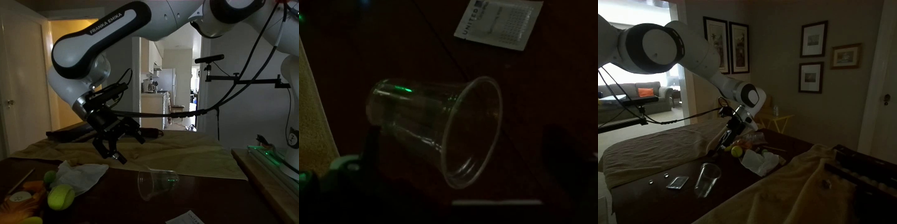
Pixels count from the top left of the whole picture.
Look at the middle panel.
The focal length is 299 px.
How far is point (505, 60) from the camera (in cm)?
30.8
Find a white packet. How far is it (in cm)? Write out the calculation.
Location: (499, 21)
Endpoints: (464, 12), (533, 27)
Size in the image = √((533 - 464)² + (27 - 12)²) = 71 px
Real size ≈ 7.8 cm
Distance = focal length × real size / size in the image = 299 × 7.8 / 71 = 32.8 cm
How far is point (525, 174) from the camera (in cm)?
26.3
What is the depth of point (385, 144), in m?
0.322
